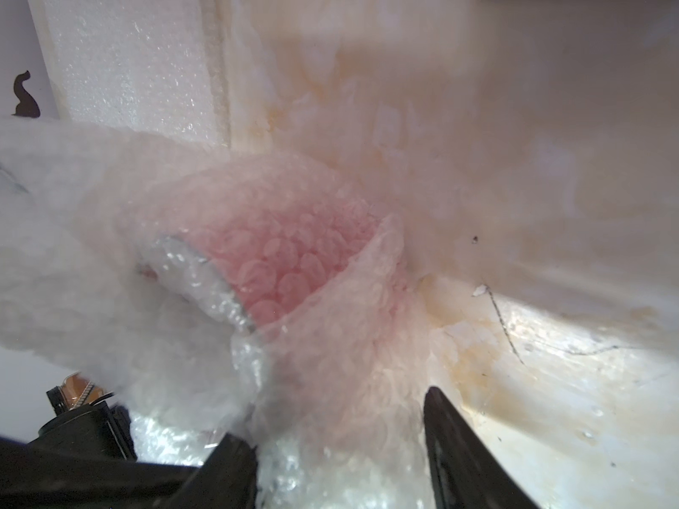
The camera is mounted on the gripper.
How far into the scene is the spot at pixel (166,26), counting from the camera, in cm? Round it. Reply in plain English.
The distance between the lens and the spot at pixel (166,26) is 20 cm.

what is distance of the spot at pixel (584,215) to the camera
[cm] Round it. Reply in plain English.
The spot at pixel (584,215) has a depth from the camera of 9 cm.

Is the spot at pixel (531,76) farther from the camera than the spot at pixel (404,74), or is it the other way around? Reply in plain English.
In this photo, of the spot at pixel (531,76) and the spot at pixel (404,74), the more distant one is the spot at pixel (404,74).

